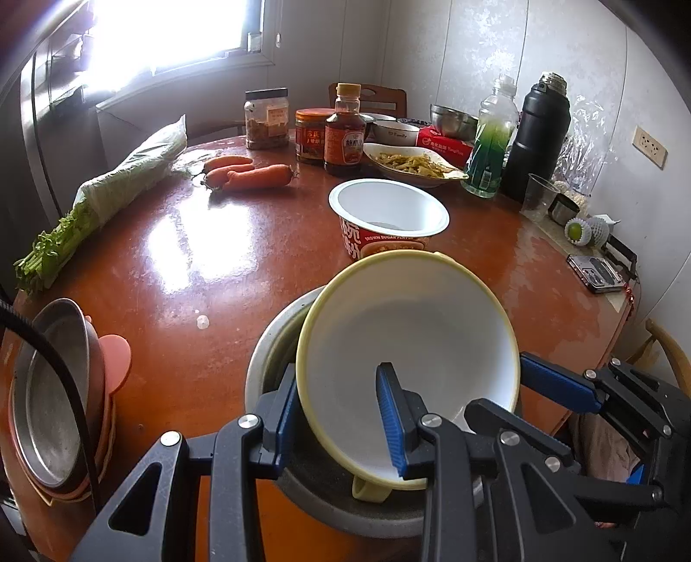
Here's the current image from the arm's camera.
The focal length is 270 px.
1. How far off is the grey steel bowl at 270,346 from whoever took this picture in m? Tell me briefly.
I'd say 0.130 m.
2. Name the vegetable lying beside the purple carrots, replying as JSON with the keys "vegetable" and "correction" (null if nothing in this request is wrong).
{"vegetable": "a bunch of leafy greens in a plastic wrapping", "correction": "The carrots are orange, not purple."}
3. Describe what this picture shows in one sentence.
Black gripper jaws with blue pads are at a white bowl with a yellow rim, over a metal basin on a shiny reddish-brown table that also holds vegetables, jars, bottles and other bowls.
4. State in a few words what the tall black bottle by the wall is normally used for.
Holding drinks
